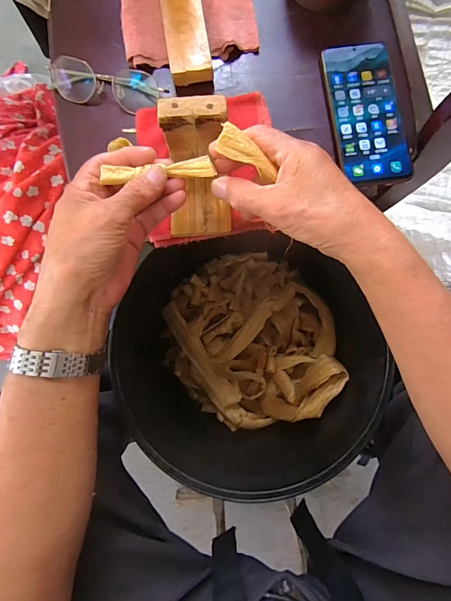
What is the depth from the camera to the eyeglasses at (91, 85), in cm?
37.9
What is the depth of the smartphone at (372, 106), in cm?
37.8
